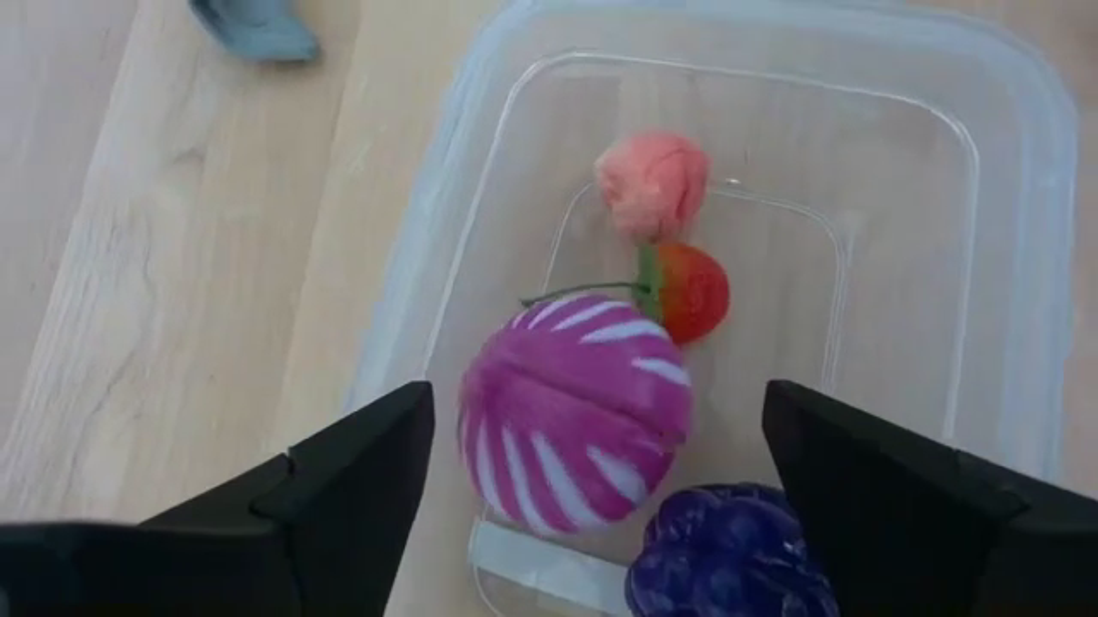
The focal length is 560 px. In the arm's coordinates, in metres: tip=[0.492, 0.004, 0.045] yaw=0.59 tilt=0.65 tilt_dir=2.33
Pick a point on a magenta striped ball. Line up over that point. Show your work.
Magenta striped ball: at (575, 412)
Where the gripper would land: (604, 410)
Error right in the picture ~ -0.005 m
Error up in the picture ~ 0.000 m
Picture right, in the arm's axes = (cos(yaw), sin(yaw)) = (cos(0.59), sin(0.59)) = (0.831, 0.556)
Picture up, in the arm's axes = (-sin(yaw), cos(yaw)) = (-0.556, 0.831)
Move = error right * picture right + error up * picture up = -0.005 * (0.831, 0.556) + 0.000 * (-0.556, 0.831) = (-0.004, -0.003) m
Target = tip + move = (0.492, 0.004) + (-0.004, -0.003) = (0.488, 0.001) m
Length of the move = sqrt((-0.004)**2 + (-0.003)**2) = 0.005 m
Lined up already (within 0.02 m)? 0.005 < 0.02, so yes
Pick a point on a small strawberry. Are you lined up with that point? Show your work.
Small strawberry: at (690, 293)
Where the gripper would land: (604, 410)
Error right in the picture ~ 0.022 m
Error up in the picture ~ 0.031 m
Picture right, in the arm's axes = (cos(yaw), sin(yaw)) = (cos(0.59), sin(0.59)) = (0.831, 0.556)
Picture up, in the arm's axes = (-sin(yaw), cos(yaw)) = (-0.556, 0.831)
Move = error right * picture right + error up * picture up = 0.022 * (0.831, 0.556) + 0.031 * (-0.556, 0.831) = (0.001, 0.038) m
Target = tip + move = (0.492, 0.004) + (0.001, 0.038) = (0.493, 0.042) m
Length of the move = sqrt(0.001**2 + 0.038**2) = 0.038 m
Lined up (within 0.02 m)? 0.038 >= 0.02, so no
